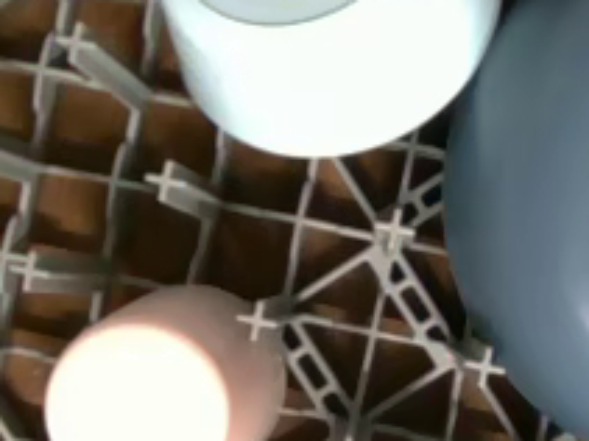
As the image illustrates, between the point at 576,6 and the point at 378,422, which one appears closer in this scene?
the point at 576,6

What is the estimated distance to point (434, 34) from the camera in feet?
0.942

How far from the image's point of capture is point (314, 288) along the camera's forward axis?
36.7cm

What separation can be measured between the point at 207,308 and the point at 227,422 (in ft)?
0.139

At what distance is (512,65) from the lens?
11.57 inches

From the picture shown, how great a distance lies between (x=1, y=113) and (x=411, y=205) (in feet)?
0.577

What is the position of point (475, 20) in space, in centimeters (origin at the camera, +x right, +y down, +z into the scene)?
(5.9, -6.4, 29.6)

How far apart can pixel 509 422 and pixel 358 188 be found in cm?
11.3

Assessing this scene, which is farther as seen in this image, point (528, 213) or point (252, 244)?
point (252, 244)

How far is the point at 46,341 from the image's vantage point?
386 mm

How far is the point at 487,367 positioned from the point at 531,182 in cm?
7.3

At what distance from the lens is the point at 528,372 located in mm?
291

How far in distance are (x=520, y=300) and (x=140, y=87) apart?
0.179 m

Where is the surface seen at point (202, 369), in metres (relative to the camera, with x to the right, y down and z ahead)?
(-0.028, 0.046, 0.276)

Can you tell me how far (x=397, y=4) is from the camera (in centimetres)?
27.4

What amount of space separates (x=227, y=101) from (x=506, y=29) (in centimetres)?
9.5

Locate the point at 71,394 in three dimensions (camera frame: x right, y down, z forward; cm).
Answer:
(-6.7, 5.3, 27.8)

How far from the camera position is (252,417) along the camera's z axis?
0.970 ft

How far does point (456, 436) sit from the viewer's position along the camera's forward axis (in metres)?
0.361

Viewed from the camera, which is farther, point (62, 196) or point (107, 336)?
point (62, 196)

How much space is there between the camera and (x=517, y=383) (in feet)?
0.990
